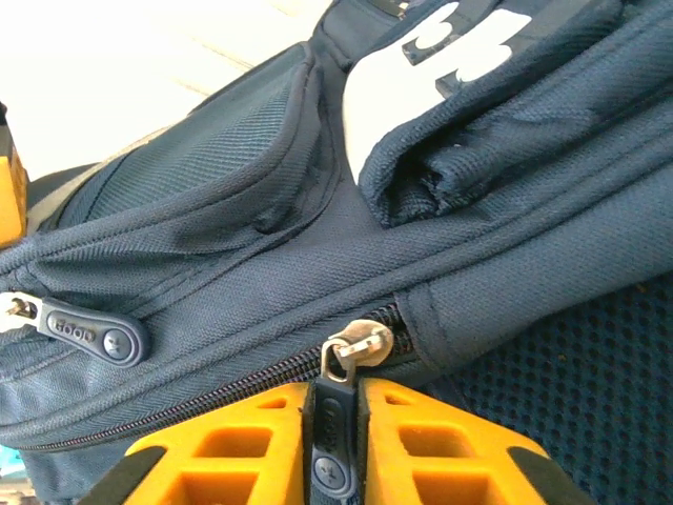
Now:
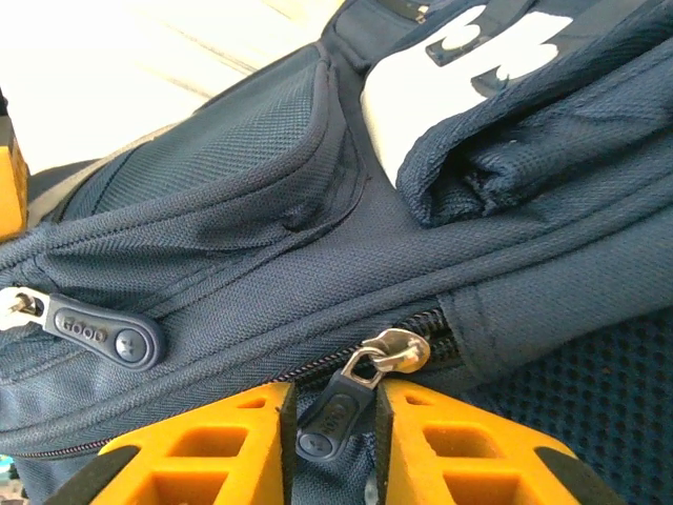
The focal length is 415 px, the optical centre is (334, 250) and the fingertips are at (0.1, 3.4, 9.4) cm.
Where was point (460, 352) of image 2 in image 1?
[414, 345]
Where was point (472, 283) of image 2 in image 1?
[425, 280]
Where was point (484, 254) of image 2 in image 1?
[435, 252]
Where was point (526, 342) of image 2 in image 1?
[474, 333]
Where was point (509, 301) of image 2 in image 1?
[458, 295]
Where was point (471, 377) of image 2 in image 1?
[429, 369]
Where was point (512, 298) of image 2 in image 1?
[461, 292]
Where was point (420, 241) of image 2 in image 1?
[376, 242]
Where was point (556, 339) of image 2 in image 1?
[502, 329]
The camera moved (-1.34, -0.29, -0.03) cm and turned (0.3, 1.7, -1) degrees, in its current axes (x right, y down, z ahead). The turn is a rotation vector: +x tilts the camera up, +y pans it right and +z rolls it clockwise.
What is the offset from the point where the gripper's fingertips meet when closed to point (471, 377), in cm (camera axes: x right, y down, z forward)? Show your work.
Same point in image 1: (429, 369)
Lens distortion: small
Without the rotation = (429, 369) rotated by (-0.3, -1.7, 1) degrees = (414, 372)
Parallax in x = 414 − 471 = -57 px
Pixels from centre = 414 − 334 = 80 px
Depth = (focal length × move right − pixels from centre × move ahead) / parallax = (415 × (-1.34) − 80 × (-0.03)) / (-57) = (-556.1 − (-2.4)) / (-57) = -553.7 / (-57) = 9.7 cm
Right of the camera = (x − centre x) × depth / focal length = (471 − 334) × 9.7 / 415 = 3.2 cm
Down from the camera = (y − centre y) × depth / focal length = (377 − 250) × 9.7 / 415 = 3.0 cm
Offset = (right, down, depth) − fingertips = (3.2, 3.0, 9.7) − (0.1, 3.4, 9.4) = (3.1, -0.4, 0.3) cm
If I closed now, would that point be between the fingertips? maybe
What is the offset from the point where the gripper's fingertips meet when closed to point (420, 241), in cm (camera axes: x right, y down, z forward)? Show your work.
Same point in image 1: (376, 242)
Lens distortion: small
Without the rotation = (376, 242) rotated by (-0.3, -1.7, 1) degrees = (364, 245)
Parallax in x = 364 − 420 = -56 px
Pixels from centre = 364 − 334 = 30 px
Depth = (focal length × move right − pixels from centre × move ahead) / parallax = (415 × (-1.34) − 30 × (-0.03)) / (-56) = (-556.1 − (-0.9)) / (-56) = -555.2 / (-56) = 9.9 cm
Right of the camera = (x − centre x) × depth / focal length = (420 − 334) × 9.9 / 415 = 2.1 cm
Down from the camera = (y − centre y) × depth / focal length = (241 − 250) × 9.9 / 415 = -0.2 cm
Offset = (right, down, depth) − fingertips = (2.1, -0.2, 9.9) − (0.1, 3.4, 9.4) = (2.0, -3.6, 0.5) cm
If I closed now, would that point be between the fingertips? no
